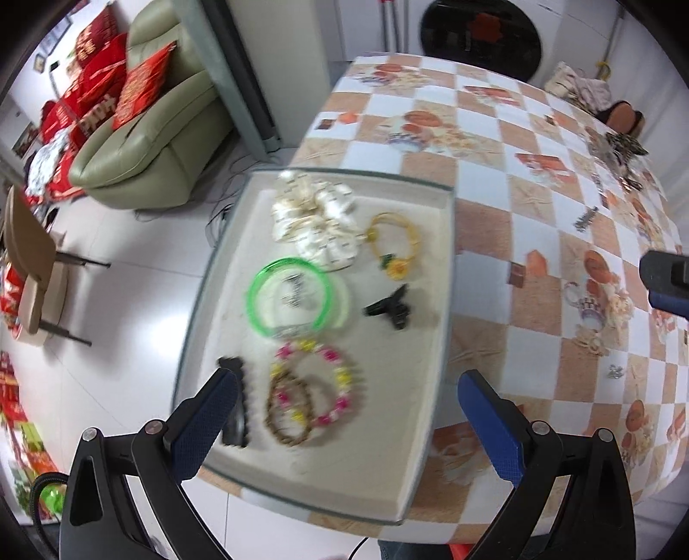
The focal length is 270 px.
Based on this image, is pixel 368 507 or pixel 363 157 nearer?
pixel 368 507

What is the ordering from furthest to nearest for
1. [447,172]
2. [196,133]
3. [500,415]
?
[196,133] > [447,172] > [500,415]

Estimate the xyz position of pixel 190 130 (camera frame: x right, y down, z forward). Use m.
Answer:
(-0.544, -0.569, 0.671)

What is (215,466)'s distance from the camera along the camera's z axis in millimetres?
171

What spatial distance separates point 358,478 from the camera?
18.1cm

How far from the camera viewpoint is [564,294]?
0.690 ft

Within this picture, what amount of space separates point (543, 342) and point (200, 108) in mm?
1071

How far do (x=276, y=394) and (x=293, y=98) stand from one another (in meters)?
1.028

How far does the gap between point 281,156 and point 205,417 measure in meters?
1.194

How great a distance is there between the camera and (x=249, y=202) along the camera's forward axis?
26.2 cm

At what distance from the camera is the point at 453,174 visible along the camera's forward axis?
0.872 ft

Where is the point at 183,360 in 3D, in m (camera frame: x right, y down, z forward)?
(-0.145, 0.058, 0.197)

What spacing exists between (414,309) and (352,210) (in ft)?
0.380

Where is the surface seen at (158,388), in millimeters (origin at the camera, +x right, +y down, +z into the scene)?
(-739, 369, 799)

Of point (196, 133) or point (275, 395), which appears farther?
point (196, 133)

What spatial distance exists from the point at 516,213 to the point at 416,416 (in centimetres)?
23.6

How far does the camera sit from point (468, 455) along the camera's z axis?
0.181 meters

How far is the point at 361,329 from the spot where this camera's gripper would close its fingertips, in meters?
0.089

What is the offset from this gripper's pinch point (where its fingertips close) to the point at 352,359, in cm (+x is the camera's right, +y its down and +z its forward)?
(0.5, 1.8, 8.1)

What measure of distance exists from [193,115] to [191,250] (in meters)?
0.543

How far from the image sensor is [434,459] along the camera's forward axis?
0.605 ft

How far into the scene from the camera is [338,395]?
20.2cm

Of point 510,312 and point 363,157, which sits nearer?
point 510,312

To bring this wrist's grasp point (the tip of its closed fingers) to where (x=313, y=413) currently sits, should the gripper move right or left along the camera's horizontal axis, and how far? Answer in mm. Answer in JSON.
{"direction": "left", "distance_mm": 27}

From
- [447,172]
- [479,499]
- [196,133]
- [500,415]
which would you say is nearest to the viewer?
[500,415]

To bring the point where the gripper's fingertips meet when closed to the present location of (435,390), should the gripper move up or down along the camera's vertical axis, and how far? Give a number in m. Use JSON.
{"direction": "down", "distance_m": 0.033}

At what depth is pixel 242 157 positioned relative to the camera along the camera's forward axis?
1.075 metres
